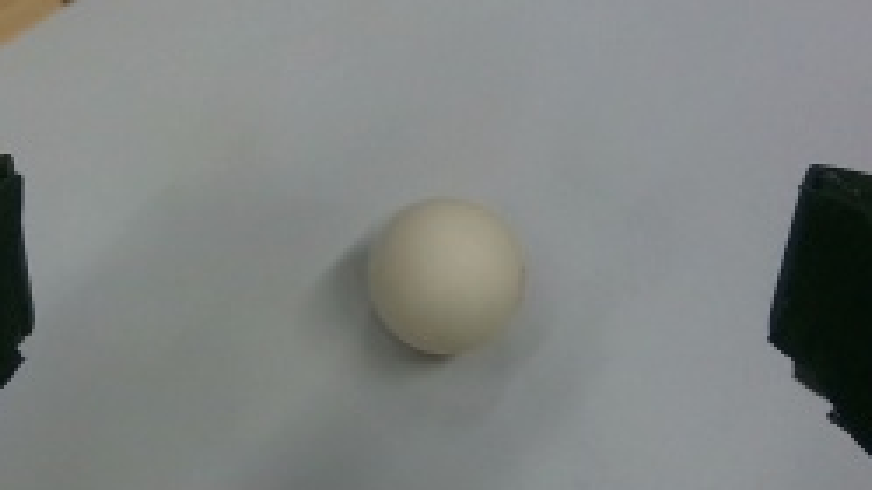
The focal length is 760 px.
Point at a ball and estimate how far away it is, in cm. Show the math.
Location: (446, 274)
Edges: (362, 278), (523, 278)
Apparent size = 523 - 362 = 161 px
True size ≈ 4.0 cm
Distance = focal length * true size / apparent size = 760 * 4.0 / 161 = 18.9 cm
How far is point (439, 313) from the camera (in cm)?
18.4
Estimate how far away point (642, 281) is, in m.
0.22
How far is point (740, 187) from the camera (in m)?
0.24
